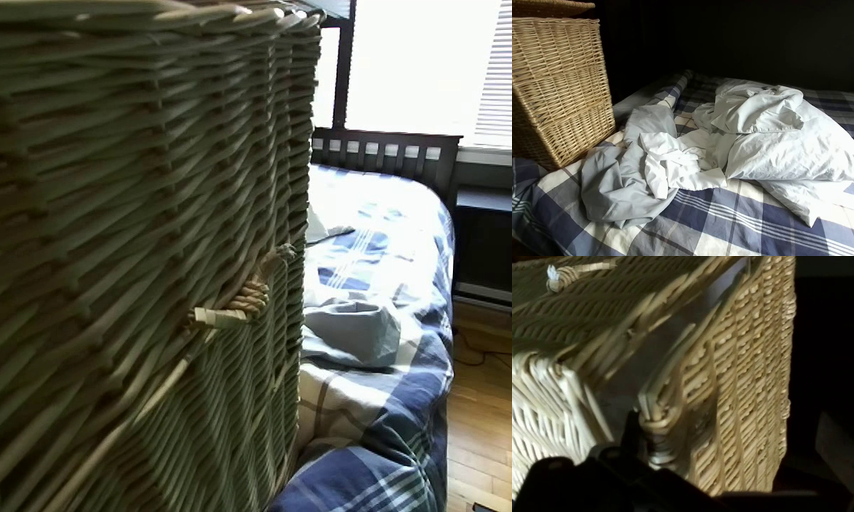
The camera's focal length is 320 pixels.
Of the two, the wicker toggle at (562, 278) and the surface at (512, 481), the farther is the surface at (512, 481).
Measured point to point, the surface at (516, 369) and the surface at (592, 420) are 6.5 centimeters apart.
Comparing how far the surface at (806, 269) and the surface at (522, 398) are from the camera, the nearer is the surface at (522, 398).
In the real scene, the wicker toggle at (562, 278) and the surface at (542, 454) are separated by 17.7 centimeters, point to point.
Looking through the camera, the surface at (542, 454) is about 28.2 centimeters away.
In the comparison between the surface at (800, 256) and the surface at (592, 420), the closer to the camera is the surface at (592, 420).
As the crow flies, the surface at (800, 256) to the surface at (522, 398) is 188.7 centimeters.
